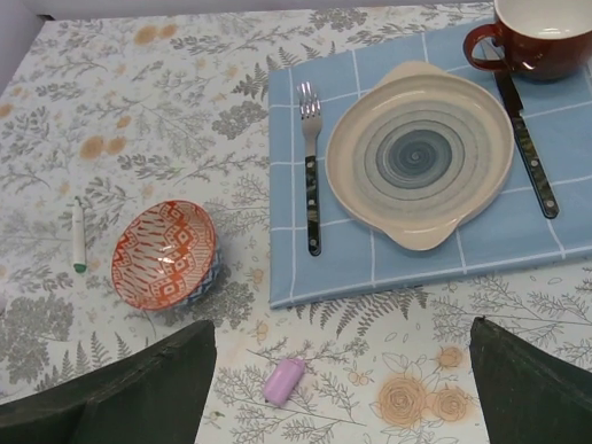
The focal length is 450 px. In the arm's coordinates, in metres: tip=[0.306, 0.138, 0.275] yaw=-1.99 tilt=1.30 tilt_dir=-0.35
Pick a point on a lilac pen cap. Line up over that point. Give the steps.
Lilac pen cap: at (289, 371)
Where the gripper would land: (427, 415)
Error right in the picture ≈ -0.120 m
Error up in the picture ≈ 0.042 m
Picture right, in the arm's axes = (cos(yaw), sin(yaw)) = (cos(-1.99), sin(-1.99)) = (-0.407, -0.913)
Picture up, in the arm's axes = (-sin(yaw), cos(yaw)) = (0.913, -0.407)
Move = error right · picture right + error up · picture up = -0.120 · (-0.407, -0.913) + 0.042 · (0.913, -0.407) = (0.087, 0.092) m
New position = tip + move = (0.306, 0.138) + (0.087, 0.092) = (0.393, 0.230) m
Distance to move = √(0.087² + 0.092²) = 0.127 m
Lined up to begin with (within 0.02 m)? 0.127 ≥ 0.02, so no
